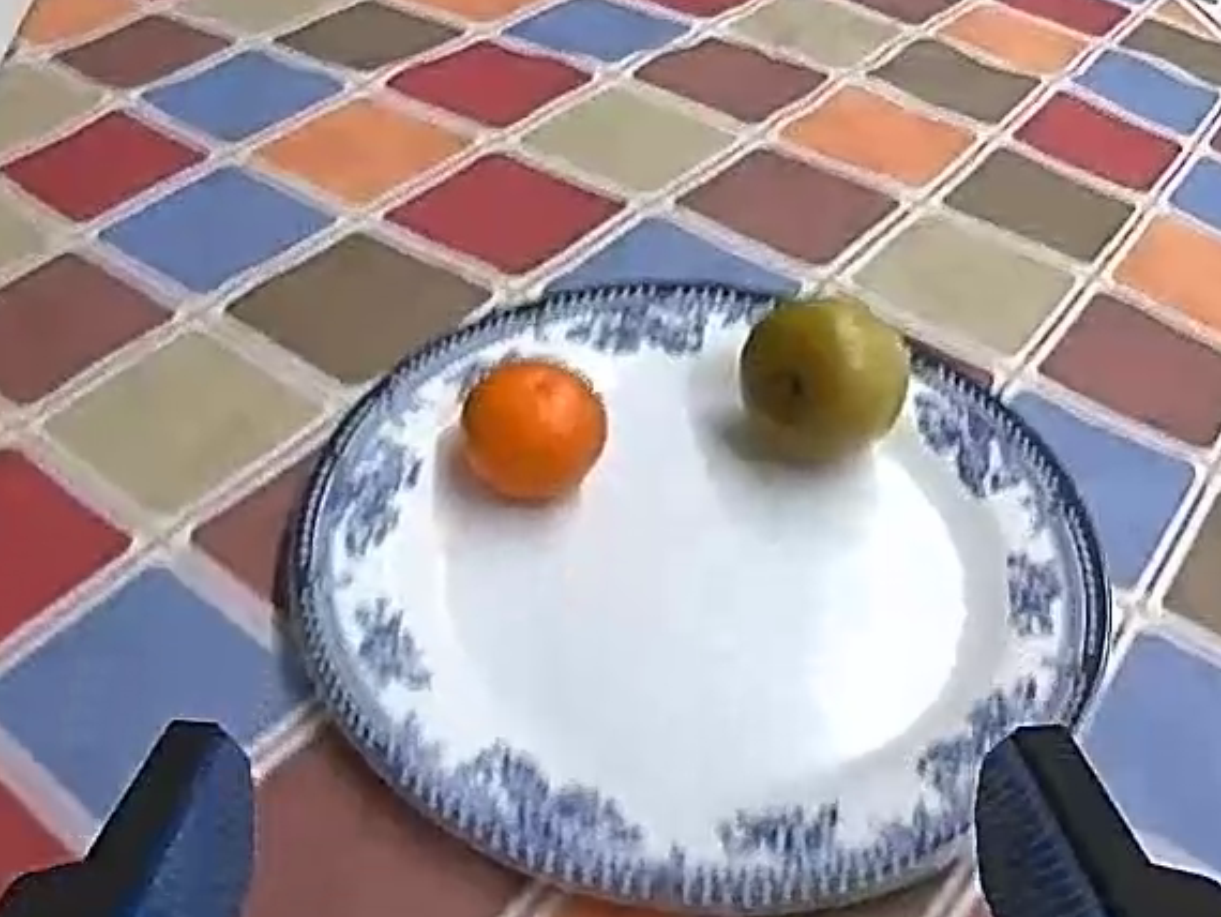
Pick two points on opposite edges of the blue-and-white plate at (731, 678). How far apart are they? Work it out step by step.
True size: about 21.0 cm
Opposite edges: (313, 477), (1067, 722)
Size in pixels = sqrt((1067 - 313)^2 + (722 - 477)^2) = 793 px
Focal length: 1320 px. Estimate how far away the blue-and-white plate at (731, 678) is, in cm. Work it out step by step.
Depth = focal length * true size / size in pixels = 1320 * 21.0 / 793 = 35.0 cm
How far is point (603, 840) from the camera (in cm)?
28.1
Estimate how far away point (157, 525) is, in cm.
35.8
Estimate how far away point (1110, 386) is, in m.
0.432
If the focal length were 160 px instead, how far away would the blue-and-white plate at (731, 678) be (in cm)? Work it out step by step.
Depth = focal length * true size / size in pixels = 160 * 21.0 / 793 = 4.2 cm
